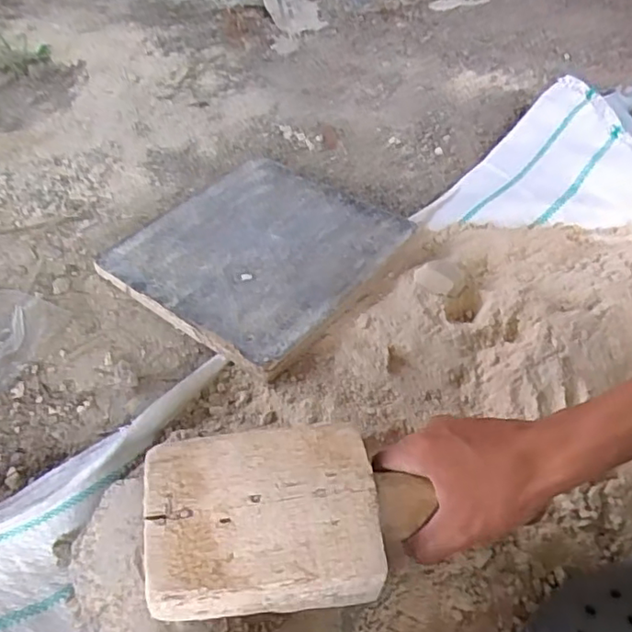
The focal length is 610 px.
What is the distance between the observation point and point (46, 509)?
1.462 ft

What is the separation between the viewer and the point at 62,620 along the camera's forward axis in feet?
1.38

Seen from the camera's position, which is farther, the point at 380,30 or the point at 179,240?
the point at 380,30

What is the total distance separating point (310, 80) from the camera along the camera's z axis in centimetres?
82.5

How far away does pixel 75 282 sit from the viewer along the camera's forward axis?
0.61 metres

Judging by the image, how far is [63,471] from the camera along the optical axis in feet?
1.53

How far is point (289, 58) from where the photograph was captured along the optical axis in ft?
2.77

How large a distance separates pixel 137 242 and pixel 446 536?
42.8 centimetres

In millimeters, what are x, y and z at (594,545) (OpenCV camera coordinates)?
(210, 172, 457)

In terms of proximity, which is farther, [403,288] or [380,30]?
[380,30]

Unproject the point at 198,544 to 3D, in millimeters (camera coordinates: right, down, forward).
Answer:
(-68, 132, 350)

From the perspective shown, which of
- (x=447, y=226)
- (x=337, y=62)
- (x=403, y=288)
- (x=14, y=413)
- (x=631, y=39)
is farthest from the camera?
(x=631, y=39)

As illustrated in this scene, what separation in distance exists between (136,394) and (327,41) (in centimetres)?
61.6

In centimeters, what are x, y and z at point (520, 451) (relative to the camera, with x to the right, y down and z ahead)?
(11.8, 7.9, 35.2)

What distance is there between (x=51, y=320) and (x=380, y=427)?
1.079ft

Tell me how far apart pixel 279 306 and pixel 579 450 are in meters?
0.30

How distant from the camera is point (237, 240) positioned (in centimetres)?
62.3

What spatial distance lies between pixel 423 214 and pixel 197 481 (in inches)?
16.78

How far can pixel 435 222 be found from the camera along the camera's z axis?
0.68 meters

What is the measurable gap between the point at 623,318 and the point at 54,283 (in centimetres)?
54.2

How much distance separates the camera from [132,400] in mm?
537

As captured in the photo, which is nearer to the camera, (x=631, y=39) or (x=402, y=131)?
(x=402, y=131)

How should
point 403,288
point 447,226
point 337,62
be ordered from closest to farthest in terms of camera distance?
point 403,288 → point 447,226 → point 337,62
